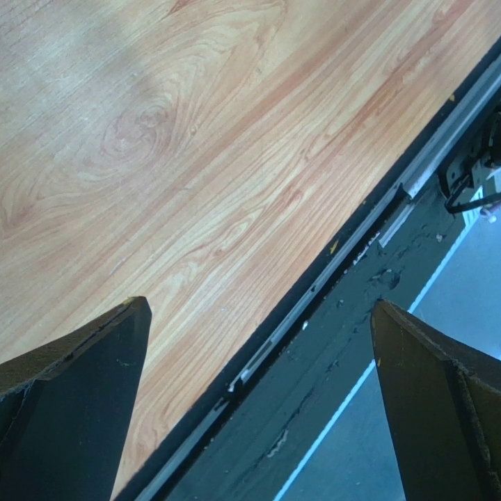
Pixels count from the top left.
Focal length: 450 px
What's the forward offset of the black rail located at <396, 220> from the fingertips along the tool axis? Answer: Along the gripper's pointing direction, the black rail located at <396, 220> lies ahead of the fingertips by 210 millimetres.
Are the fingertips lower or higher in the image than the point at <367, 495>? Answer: In the image, the fingertips appear higher than the point at <367, 495>.
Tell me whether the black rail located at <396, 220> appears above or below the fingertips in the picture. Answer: In the picture, the black rail located at <396, 220> is above the fingertips.
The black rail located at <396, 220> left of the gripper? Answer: no
